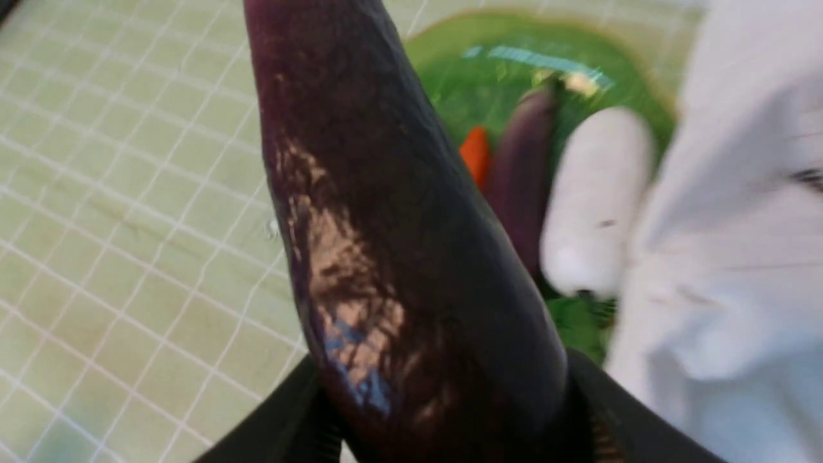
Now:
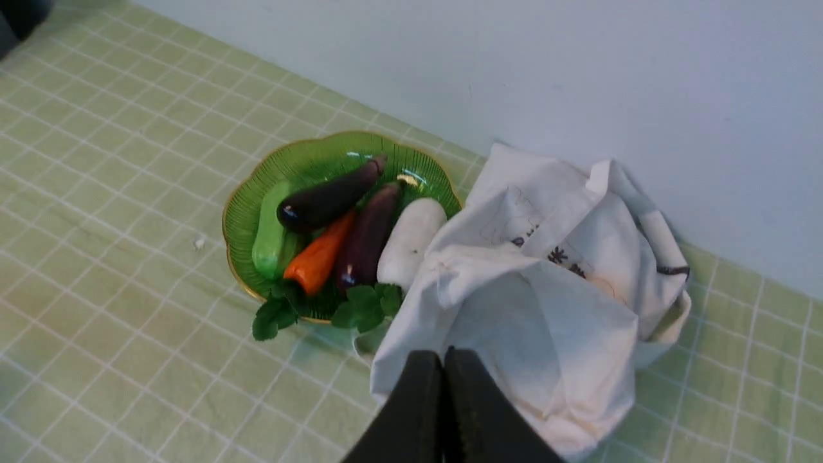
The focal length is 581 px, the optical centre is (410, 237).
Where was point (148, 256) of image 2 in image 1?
[212, 255]
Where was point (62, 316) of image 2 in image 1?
[120, 352]
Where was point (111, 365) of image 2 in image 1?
[187, 421]
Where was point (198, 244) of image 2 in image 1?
[273, 228]
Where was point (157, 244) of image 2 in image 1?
[221, 235]
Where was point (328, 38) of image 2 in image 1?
out of view
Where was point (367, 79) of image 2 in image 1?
out of view
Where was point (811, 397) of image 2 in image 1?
out of view
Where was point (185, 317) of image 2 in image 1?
[270, 344]
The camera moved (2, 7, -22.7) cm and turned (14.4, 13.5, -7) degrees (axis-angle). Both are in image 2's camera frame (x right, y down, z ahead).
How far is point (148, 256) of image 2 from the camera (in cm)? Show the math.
In image 1: (212, 255)
Lens distortion: small
Without the rotation = (212, 255) rotated by (-14.4, -13.5, 7) degrees = (20, 379)
Shift in x = 20 - 148 = -128 px
Pixels from centre = 20 - 410 = -390 px
Depth = (focal length · move right - pixels from centre · move ahead) / shift = (581 · 2 - (-390) · (-22.7)) / (-128) = (1162 - 8853) / (-128) = -7691 / (-128) = 60.1 cm
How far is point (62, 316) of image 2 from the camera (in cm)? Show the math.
In image 1: (120, 352)
Lens distortion: small
Without the rotation = (120, 352) rotated by (-14.4, -13.5, 7) degrees = (-143, 495)
Shift in x = -143 - 62 = -205 px
Pixels from centre = -143 - 410 = -553 px
Depth = (focal length · move right - pixels from centre · move ahead) / shift = (581 · 2 - (-553) · (-22.7)) / (-205) = (1162 - 12553.1) / (-205) = -11391.1 / (-205) = 55.6 cm
